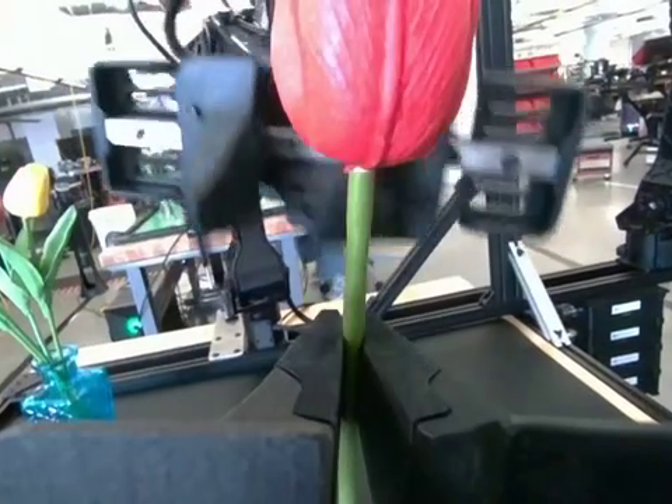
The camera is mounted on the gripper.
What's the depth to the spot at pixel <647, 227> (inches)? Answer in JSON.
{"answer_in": 26.7}
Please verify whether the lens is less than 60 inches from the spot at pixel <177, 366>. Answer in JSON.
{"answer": true}
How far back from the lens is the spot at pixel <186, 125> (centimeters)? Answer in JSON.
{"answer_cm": 13.9}
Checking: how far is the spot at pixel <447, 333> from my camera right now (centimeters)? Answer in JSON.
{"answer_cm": 64.6}
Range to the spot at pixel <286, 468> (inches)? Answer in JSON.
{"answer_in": 1.3}
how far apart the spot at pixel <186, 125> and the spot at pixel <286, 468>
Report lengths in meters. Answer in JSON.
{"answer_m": 0.126}
